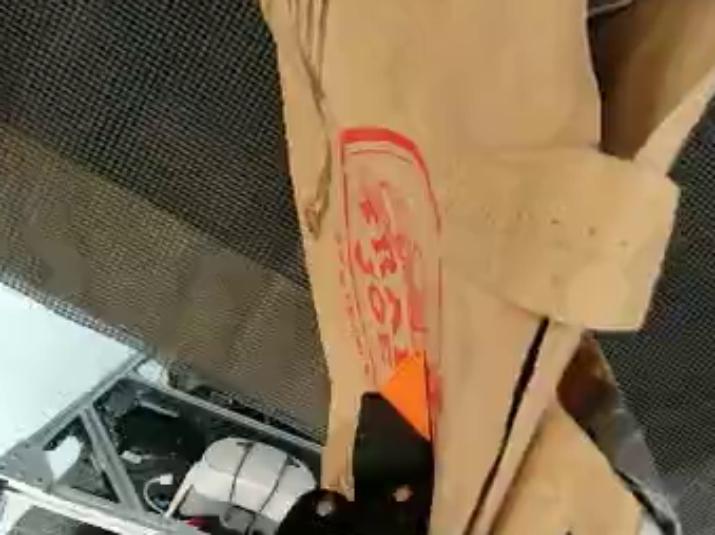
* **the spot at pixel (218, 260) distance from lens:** 40.9 cm
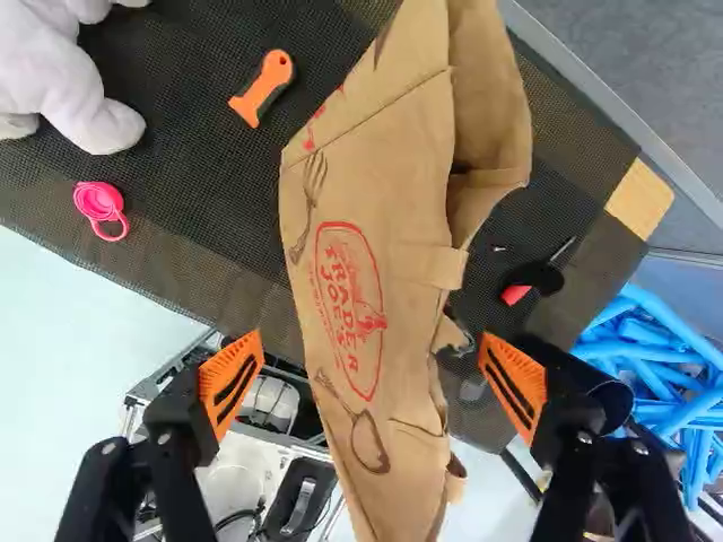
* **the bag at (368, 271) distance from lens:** 21.7 cm
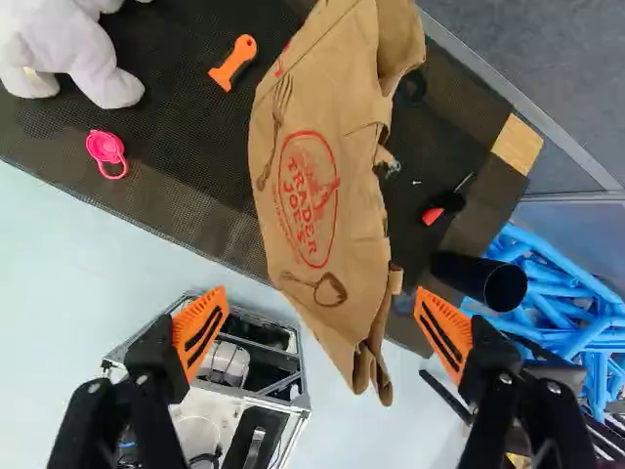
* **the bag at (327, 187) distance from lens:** 26.4 cm
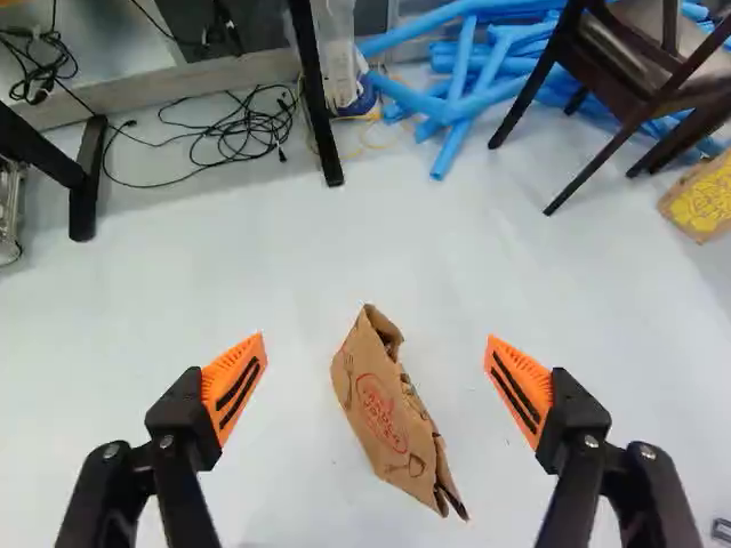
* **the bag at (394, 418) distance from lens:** 54.2 cm
